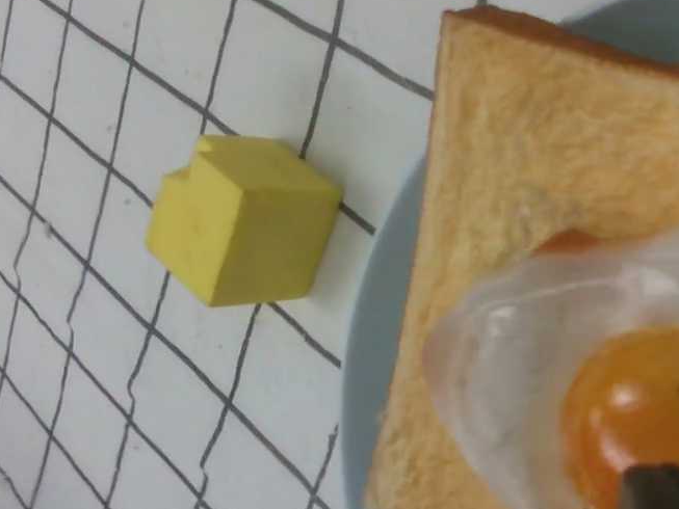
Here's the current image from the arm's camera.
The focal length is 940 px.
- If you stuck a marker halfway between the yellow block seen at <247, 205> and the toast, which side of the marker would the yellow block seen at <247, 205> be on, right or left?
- left
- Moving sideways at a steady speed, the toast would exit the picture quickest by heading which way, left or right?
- right
